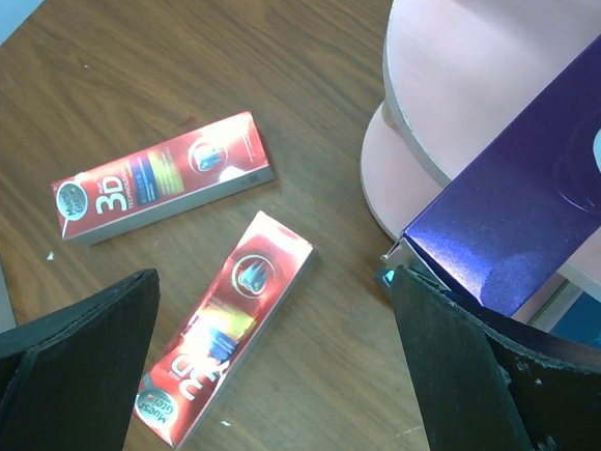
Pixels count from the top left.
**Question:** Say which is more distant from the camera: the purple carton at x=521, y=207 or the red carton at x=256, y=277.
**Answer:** the red carton

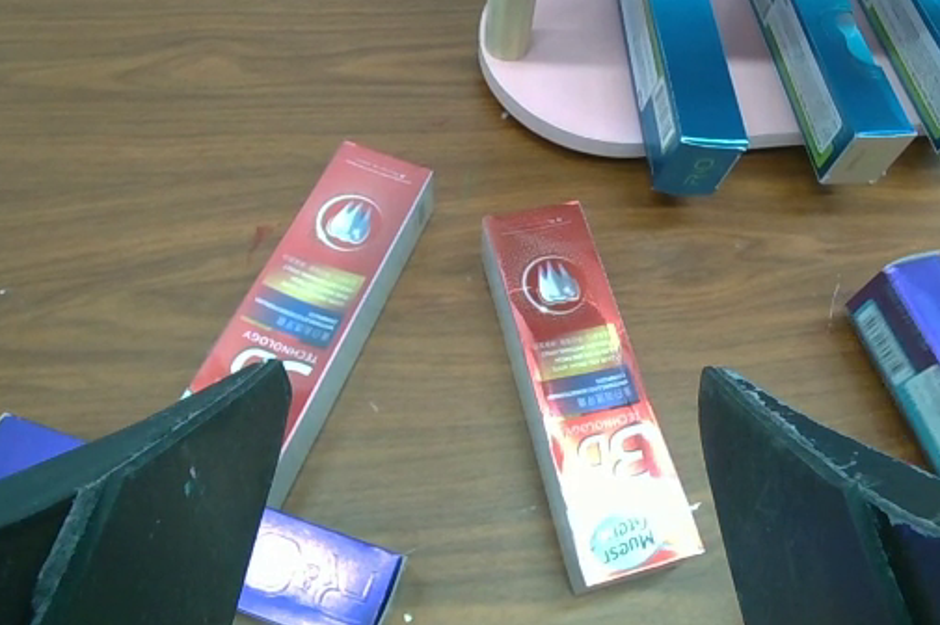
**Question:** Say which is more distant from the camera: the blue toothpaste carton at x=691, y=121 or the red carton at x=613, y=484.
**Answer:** the blue toothpaste carton

